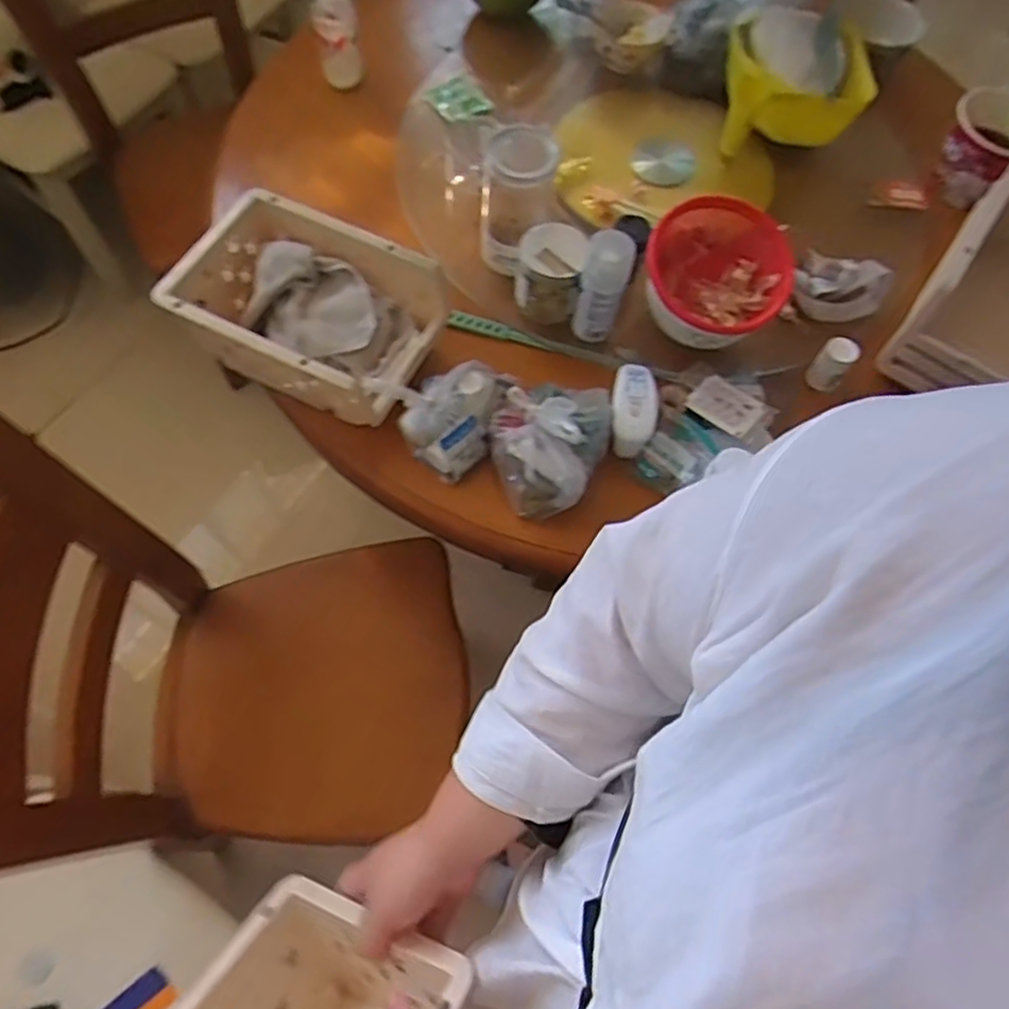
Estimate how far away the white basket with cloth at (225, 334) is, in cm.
81.6
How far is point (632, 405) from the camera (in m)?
0.793
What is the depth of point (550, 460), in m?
0.733
